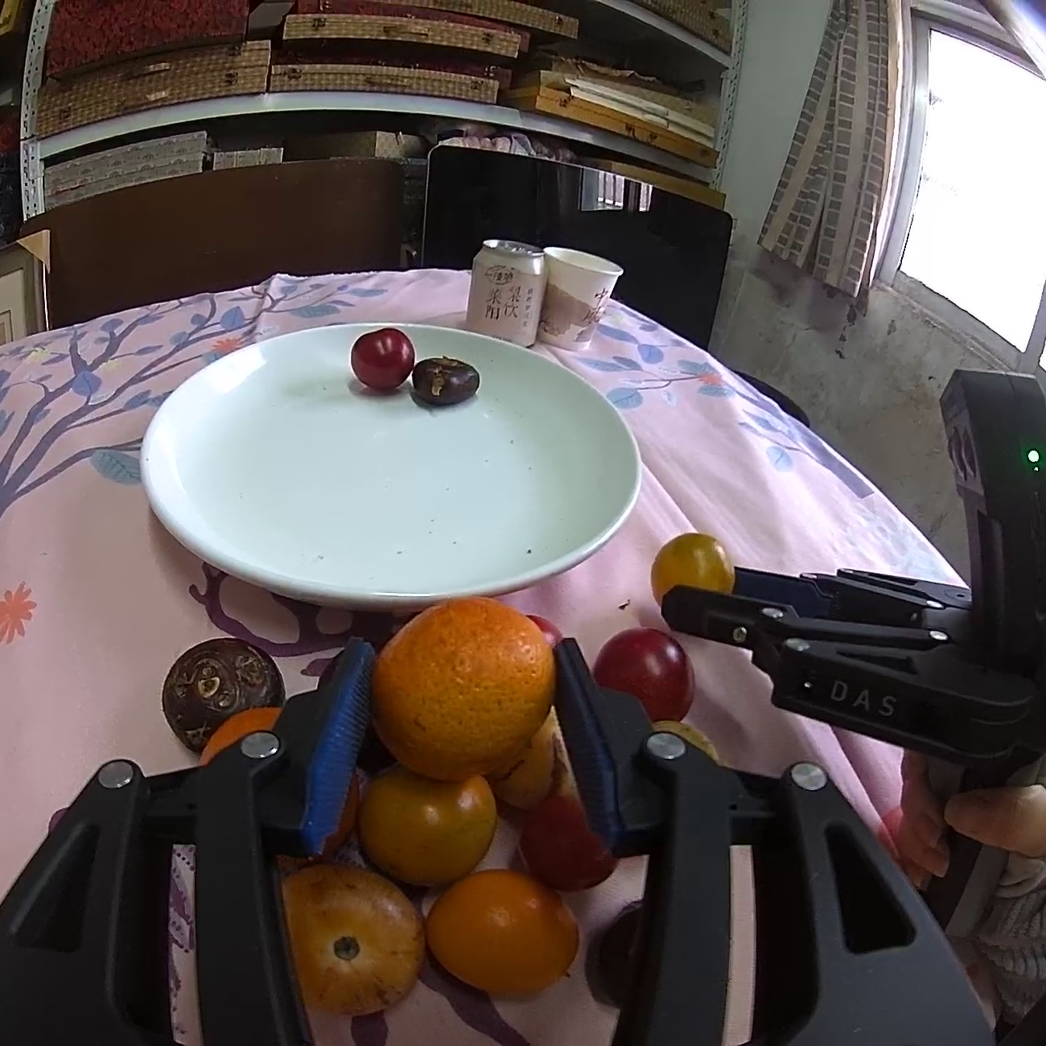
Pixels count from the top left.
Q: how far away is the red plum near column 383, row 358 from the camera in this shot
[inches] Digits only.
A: 11.6
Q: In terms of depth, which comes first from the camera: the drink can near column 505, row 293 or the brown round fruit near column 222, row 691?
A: brown round fruit
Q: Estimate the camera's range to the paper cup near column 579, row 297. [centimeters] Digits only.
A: 38.9
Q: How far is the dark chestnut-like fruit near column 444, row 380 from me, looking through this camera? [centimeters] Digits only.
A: 29.4
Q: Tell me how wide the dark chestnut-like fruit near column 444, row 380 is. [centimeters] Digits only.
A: 4.4
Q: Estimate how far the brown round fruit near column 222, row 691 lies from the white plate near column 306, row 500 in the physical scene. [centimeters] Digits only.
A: 11.3
